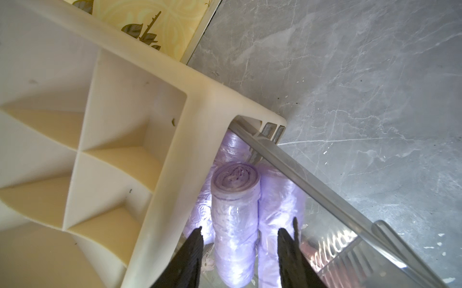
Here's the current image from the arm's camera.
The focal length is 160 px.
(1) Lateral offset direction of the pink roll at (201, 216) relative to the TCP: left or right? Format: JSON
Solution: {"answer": "left"}
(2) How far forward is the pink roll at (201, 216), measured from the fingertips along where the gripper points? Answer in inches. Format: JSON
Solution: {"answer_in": 1.5}
